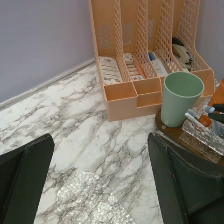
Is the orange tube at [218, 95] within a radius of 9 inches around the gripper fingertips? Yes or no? No.
